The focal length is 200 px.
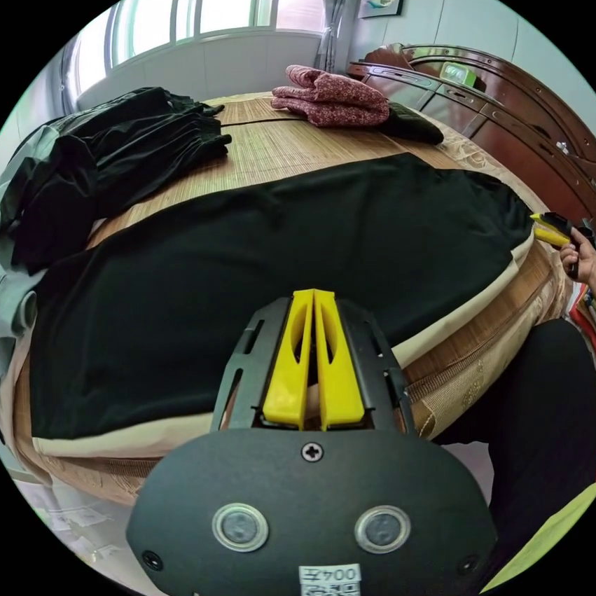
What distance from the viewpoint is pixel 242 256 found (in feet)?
0.65

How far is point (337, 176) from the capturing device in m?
0.28

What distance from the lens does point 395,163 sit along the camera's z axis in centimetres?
31.7

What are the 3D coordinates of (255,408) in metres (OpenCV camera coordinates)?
(-0.016, 0.039, 0.063)

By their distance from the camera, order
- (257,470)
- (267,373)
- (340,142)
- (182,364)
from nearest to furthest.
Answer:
(257,470) → (267,373) → (182,364) → (340,142)

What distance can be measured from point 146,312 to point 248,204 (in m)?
0.17

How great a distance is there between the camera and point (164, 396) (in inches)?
5.00

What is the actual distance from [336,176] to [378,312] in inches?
9.06

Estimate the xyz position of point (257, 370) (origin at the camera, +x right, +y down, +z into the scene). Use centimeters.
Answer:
(-1.6, 2.9, 7.6)

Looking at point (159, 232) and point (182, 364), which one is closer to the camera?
point (182, 364)

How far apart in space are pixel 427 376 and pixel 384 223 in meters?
0.19

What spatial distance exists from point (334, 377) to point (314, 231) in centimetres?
18.0

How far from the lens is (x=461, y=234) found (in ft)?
0.78

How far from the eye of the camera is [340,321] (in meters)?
0.10

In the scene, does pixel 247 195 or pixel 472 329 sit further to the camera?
pixel 247 195

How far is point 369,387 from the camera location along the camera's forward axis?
0.221 ft

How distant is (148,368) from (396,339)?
21.4cm

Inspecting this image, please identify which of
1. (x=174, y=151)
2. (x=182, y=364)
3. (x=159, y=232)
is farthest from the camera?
(x=174, y=151)

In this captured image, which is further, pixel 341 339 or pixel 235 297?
pixel 235 297

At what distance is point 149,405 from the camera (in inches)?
4.65

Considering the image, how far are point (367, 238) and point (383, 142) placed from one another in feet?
1.65

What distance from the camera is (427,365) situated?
153mm

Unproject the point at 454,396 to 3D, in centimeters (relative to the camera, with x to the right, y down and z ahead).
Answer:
(15.2, 9.8, 14.1)
